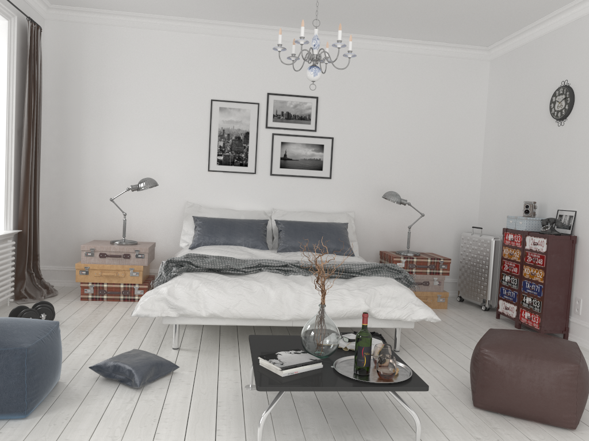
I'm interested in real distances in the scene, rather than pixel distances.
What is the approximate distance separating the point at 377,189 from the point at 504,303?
1911 mm

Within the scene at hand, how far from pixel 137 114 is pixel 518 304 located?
443cm

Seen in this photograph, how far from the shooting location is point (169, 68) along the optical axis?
18.7 feet

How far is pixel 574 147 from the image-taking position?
460 cm

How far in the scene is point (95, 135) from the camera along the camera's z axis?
221 inches

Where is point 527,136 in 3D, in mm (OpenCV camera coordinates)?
(2434, -873, 5323)

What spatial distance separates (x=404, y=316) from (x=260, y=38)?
3.66 meters

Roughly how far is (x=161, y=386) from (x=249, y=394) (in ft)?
1.74

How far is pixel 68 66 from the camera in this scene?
554cm

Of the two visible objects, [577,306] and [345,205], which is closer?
[577,306]

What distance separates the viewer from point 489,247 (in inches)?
217

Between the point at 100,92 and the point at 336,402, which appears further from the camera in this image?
the point at 100,92

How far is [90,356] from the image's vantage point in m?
3.47

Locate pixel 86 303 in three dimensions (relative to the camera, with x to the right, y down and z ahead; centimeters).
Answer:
(-201, 80, 494)

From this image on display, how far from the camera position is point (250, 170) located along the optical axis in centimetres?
587

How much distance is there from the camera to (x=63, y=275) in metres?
5.67

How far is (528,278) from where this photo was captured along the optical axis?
485 cm

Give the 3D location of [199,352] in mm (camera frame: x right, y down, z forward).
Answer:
(-686, 951, 3676)

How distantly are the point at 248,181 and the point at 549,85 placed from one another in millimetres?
3272

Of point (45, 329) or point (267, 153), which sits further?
point (267, 153)

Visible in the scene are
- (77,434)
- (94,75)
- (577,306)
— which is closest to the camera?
(77,434)

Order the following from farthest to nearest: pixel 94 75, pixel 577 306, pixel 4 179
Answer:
pixel 94 75, pixel 4 179, pixel 577 306

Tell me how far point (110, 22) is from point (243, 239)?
279 centimetres
